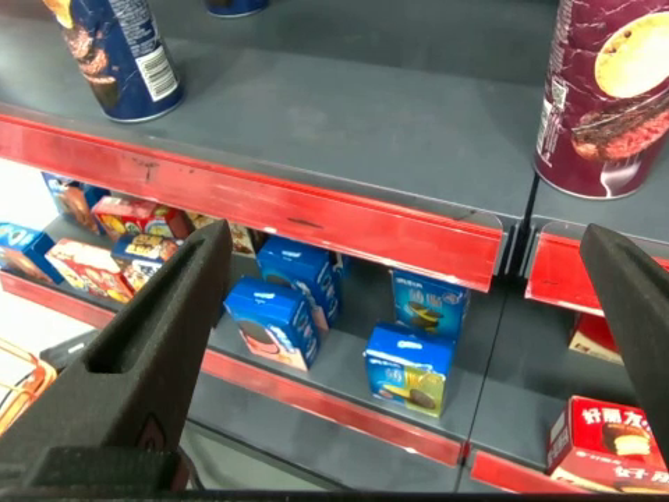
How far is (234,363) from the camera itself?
66.4cm

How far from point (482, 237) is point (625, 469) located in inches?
14.02

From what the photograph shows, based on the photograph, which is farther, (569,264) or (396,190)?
(396,190)

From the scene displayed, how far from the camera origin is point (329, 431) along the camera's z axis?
2.479 ft

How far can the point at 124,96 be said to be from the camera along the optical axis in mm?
360

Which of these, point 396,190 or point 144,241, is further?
point 144,241

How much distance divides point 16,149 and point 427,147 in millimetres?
362

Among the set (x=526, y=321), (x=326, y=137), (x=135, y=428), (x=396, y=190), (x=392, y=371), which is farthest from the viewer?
(x=526, y=321)

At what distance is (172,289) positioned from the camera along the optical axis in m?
0.100

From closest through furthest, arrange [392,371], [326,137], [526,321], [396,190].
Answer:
[396,190] → [326,137] → [392,371] → [526,321]

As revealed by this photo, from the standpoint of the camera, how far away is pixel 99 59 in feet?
1.108

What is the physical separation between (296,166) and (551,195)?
6.48 inches

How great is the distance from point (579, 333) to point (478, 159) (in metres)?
0.420

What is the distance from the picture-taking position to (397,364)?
522 mm

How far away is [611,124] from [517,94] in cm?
12.7

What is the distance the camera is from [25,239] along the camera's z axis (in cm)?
77.6

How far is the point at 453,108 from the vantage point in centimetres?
32.9

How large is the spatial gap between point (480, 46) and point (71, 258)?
2.139 ft

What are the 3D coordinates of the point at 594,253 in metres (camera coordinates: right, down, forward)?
(0.066, 0.001, 0.110)

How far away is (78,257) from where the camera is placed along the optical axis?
72.3cm

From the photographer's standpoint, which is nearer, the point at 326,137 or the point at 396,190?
the point at 396,190

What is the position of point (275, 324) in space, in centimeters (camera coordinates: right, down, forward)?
(-7.1, 9.0, 56.9)

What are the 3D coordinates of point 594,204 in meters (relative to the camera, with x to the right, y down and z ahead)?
(0.149, -0.027, 0.246)
